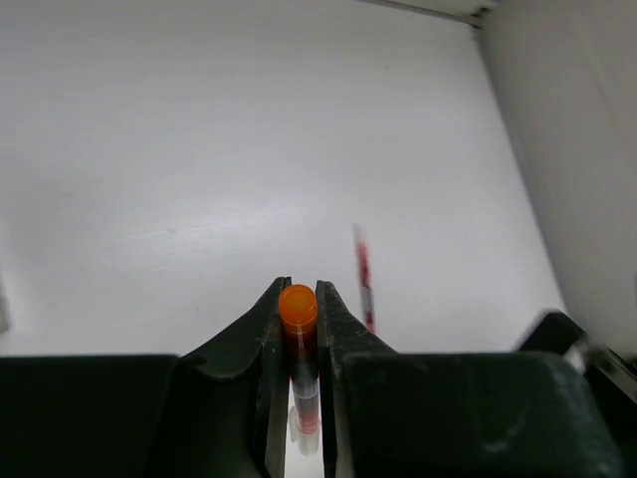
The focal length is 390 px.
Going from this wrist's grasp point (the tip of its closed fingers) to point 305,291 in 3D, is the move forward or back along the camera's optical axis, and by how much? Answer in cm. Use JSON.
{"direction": "back", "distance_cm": 3.7}

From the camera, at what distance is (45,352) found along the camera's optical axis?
1.067ft

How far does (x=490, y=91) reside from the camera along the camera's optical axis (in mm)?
761

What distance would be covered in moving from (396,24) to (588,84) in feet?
1.174

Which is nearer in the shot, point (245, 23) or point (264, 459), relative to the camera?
point (264, 459)

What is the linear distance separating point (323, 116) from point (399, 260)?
0.225 meters

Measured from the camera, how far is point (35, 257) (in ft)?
1.102

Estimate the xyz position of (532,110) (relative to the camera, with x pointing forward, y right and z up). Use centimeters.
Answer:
(76.5, 42.0, 26.7)

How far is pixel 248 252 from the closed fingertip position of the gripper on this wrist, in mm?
296

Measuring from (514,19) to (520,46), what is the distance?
0.181 feet

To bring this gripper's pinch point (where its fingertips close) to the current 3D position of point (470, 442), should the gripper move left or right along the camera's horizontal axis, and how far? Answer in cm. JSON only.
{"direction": "right", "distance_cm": 1.7}

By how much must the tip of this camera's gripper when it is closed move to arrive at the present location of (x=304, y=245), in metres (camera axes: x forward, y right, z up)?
(0.324, -0.015, 0.015)

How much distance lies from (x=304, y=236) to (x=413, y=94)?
33.8 cm

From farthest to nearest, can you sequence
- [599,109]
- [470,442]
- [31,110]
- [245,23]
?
[599,109]
[245,23]
[31,110]
[470,442]

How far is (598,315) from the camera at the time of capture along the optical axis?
74.0 cm

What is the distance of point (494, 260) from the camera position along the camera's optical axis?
0.648 m

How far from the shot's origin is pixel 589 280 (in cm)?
73.9

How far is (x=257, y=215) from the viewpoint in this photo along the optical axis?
451 millimetres

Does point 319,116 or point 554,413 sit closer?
point 554,413

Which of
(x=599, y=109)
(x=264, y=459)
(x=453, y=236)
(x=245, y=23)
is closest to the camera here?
(x=264, y=459)

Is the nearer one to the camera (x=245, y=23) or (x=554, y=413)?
(x=554, y=413)

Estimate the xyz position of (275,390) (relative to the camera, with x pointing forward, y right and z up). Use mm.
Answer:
(78, -9, -29)

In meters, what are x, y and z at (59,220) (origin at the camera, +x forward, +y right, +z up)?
(0.351, -0.239, 0.022)

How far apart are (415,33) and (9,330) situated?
0.712m

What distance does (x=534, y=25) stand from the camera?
2.419 feet

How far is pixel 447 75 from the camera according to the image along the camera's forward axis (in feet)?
2.302

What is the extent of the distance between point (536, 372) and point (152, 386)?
3.3 centimetres
